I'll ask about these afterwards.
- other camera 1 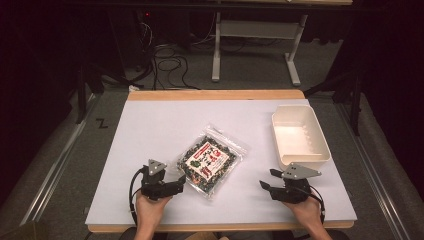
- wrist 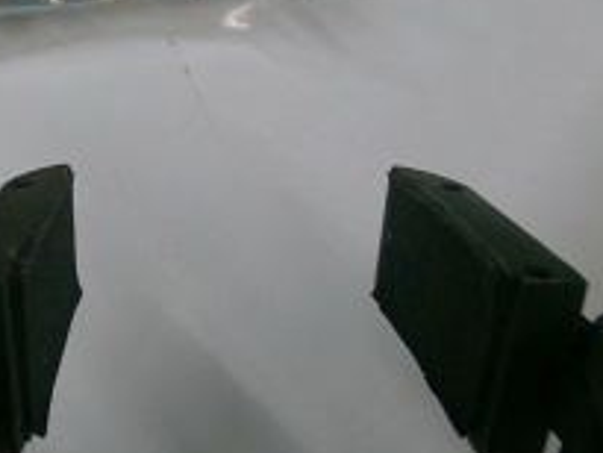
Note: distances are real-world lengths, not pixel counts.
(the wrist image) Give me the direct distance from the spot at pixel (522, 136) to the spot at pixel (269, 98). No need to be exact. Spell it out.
seven centimetres
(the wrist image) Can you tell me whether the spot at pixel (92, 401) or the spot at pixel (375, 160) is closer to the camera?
the spot at pixel (92, 401)
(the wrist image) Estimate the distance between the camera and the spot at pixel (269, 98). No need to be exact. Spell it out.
nineteen centimetres
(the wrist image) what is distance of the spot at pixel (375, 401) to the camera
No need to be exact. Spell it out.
fifteen centimetres
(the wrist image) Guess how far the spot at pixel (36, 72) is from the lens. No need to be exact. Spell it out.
nineteen centimetres
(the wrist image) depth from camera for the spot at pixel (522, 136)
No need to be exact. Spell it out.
twenty centimetres
